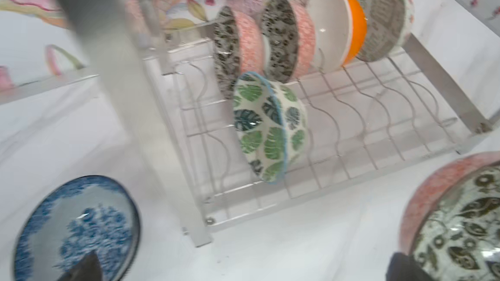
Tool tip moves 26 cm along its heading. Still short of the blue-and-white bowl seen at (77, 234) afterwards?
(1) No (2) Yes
1

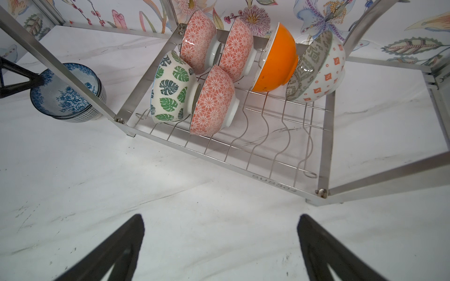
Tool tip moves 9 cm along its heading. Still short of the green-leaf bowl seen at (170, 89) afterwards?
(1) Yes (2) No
1

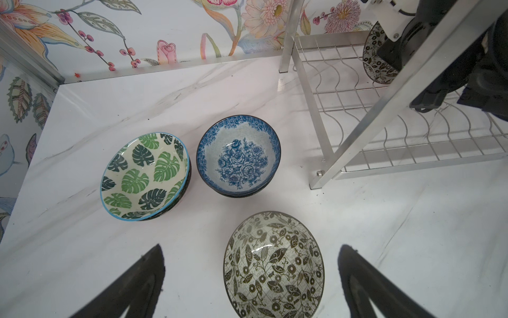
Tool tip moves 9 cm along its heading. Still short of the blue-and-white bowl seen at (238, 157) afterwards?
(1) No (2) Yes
2

